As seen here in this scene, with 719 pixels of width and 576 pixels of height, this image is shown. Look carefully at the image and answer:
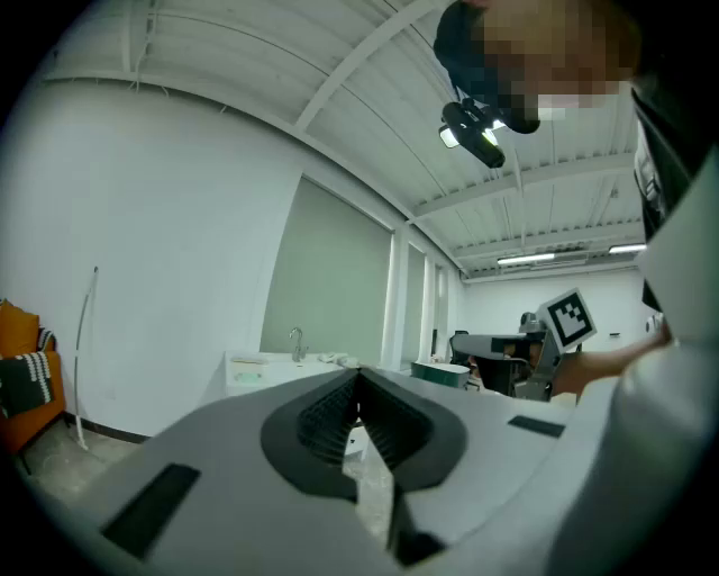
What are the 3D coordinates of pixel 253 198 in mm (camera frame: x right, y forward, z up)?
(-800, 1088, 674)

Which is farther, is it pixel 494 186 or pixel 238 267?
pixel 494 186

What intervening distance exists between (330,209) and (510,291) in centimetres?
453.1

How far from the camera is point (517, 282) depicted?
332.9 cm

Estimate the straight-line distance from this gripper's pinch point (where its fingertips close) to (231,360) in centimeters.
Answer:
116.2

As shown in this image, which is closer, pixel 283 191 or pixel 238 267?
pixel 238 267

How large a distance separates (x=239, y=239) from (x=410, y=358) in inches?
108.12

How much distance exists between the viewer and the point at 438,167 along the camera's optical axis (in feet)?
5.262

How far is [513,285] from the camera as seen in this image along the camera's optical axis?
11.094ft

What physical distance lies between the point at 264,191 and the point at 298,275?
0.762 meters

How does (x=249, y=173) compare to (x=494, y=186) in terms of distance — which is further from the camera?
(x=494, y=186)

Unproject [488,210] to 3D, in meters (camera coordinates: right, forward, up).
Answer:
(1.960, 2.078, 1.151)

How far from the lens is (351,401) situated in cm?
9.4

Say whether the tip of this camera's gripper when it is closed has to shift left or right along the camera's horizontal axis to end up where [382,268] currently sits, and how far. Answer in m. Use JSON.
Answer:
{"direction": "right", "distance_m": 0.322}

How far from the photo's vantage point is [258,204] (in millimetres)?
1117

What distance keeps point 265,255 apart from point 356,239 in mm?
1144

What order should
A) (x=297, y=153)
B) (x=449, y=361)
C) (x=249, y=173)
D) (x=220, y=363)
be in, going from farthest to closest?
(x=449, y=361) → (x=297, y=153) → (x=249, y=173) → (x=220, y=363)

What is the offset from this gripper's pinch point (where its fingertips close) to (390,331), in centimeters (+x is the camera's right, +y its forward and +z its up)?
(41.5, 207.8, -53.5)

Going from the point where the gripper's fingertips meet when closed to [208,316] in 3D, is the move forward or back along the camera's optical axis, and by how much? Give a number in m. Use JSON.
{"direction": "forward", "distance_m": 0.752}

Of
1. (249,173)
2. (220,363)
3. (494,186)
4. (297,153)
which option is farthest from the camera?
(494,186)

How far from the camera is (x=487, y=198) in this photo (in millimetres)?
1671

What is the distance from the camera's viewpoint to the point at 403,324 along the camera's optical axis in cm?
227.7

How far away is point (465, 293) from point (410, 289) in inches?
102.86

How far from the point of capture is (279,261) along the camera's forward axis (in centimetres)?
138.2

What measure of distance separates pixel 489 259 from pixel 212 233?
4.891 metres

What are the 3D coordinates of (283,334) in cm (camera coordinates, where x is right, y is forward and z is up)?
(-64.5, 136.8, -41.2)

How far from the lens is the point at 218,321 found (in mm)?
902
